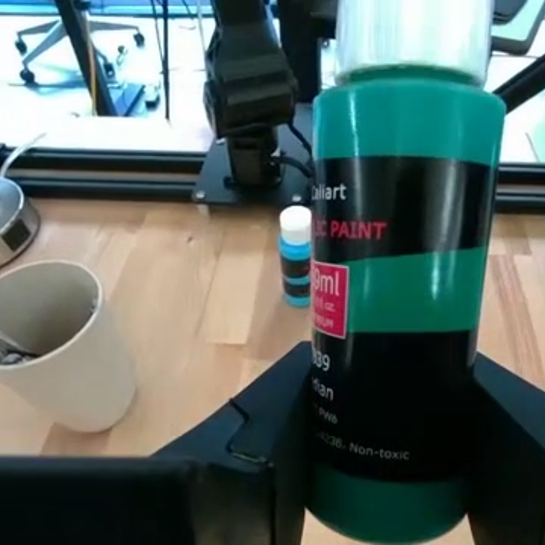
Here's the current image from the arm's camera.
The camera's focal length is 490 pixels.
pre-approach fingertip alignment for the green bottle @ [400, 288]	0.1 cm to the right / 2.8 cm up
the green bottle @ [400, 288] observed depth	7.6 cm
